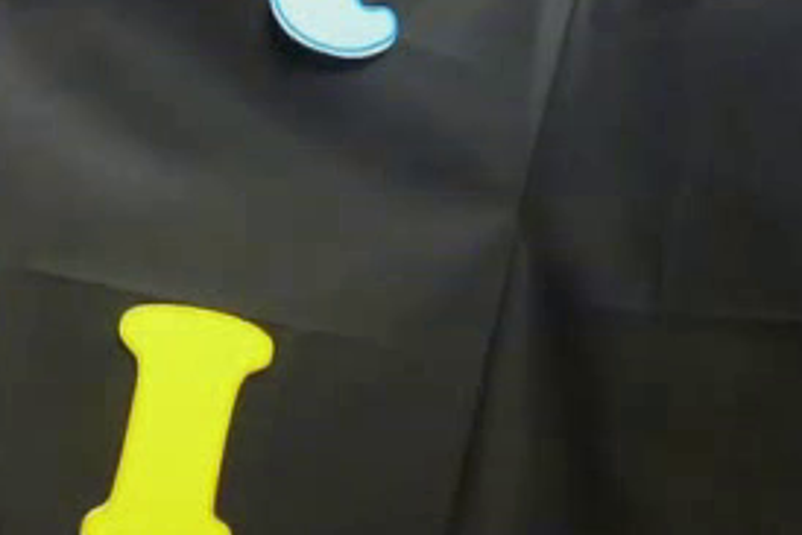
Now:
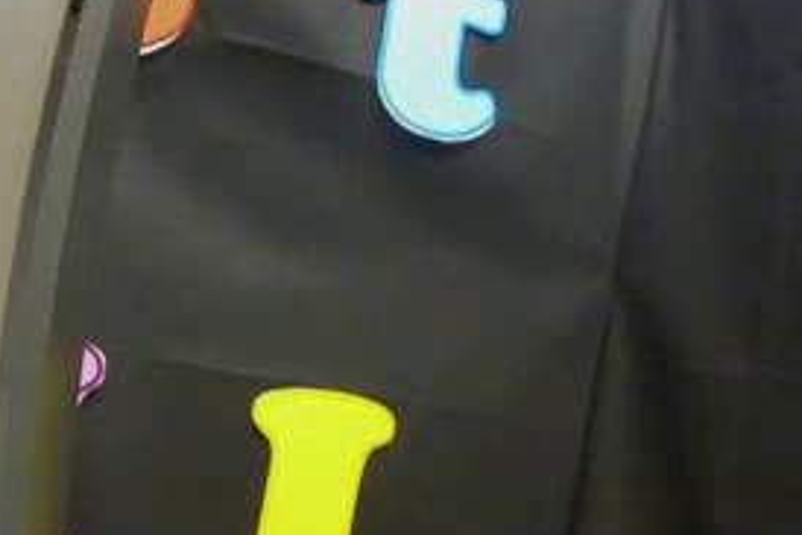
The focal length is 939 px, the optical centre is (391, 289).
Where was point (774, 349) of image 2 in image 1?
[676, 280]
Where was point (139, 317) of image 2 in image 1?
[0, 222]
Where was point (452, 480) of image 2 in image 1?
[334, 411]
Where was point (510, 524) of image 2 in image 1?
[399, 465]
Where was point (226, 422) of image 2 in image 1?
[91, 337]
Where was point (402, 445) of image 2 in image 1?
[281, 371]
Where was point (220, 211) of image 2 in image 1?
[96, 121]
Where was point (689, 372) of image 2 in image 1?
[589, 307]
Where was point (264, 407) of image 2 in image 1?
[132, 323]
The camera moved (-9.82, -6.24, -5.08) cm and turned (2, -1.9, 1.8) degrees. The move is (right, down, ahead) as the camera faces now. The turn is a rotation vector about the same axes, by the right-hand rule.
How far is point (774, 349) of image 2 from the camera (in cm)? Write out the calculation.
In image 1: (676, 280)
Lens distortion: too large to triangulate
Depth by eye: about 97.3 cm
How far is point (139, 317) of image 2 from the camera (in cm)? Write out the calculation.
In image 1: (0, 222)
Lens distortion: too large to triangulate
Depth by eye: about 95.8 cm
